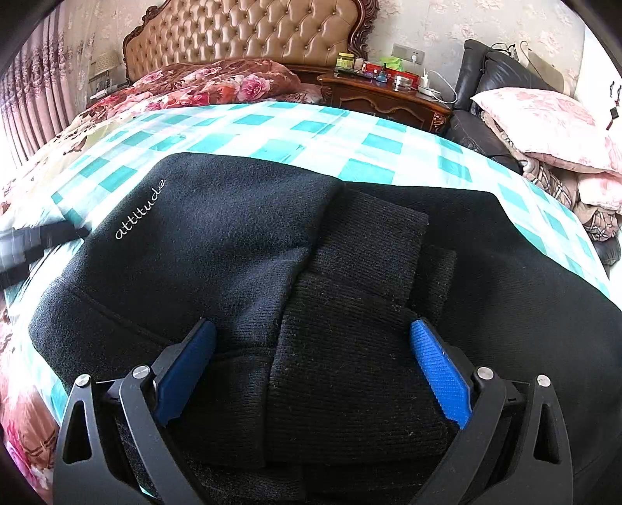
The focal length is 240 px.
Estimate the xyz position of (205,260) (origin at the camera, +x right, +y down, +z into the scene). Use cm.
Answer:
(-6.1, 0.1, 12.6)

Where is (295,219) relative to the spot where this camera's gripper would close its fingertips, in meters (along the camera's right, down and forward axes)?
(-0.011, -0.058, 0.001)

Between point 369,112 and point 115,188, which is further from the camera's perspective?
point 369,112

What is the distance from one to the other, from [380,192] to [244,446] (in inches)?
7.06

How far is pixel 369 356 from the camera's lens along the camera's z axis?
3.79 inches

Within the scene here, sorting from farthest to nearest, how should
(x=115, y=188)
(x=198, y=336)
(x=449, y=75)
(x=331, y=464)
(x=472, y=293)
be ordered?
(x=449, y=75), (x=115, y=188), (x=472, y=293), (x=198, y=336), (x=331, y=464)

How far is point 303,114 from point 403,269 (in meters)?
0.39

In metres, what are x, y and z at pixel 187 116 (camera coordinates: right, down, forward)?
(-0.290, -0.329, 0.428)

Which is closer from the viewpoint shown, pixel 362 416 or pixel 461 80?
pixel 362 416

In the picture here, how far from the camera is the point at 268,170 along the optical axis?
0.15m

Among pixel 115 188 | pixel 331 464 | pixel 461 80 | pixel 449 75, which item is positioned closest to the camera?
pixel 331 464

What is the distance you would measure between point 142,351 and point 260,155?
0.829 feet

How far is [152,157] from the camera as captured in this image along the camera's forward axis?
0.29 metres

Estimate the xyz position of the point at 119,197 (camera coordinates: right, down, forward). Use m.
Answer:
(-0.246, -0.078, 0.224)

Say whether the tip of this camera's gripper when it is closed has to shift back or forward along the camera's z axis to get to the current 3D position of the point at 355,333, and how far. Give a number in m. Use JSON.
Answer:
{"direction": "back", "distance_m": 0.029}

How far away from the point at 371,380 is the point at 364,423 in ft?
0.06

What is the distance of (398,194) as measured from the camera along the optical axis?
173mm

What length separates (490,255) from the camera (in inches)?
6.05

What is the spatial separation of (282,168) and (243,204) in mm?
38

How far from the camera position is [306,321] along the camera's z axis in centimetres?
9.8

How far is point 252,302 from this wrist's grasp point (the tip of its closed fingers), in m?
0.04

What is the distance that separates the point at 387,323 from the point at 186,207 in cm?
14.4

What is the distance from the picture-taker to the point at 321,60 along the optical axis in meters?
0.99

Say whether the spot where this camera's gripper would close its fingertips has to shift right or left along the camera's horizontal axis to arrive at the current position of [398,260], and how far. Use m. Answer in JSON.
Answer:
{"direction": "right", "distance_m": 0.044}

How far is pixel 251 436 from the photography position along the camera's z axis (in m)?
0.07

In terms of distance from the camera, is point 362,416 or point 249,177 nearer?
point 362,416

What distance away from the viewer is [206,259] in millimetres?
126
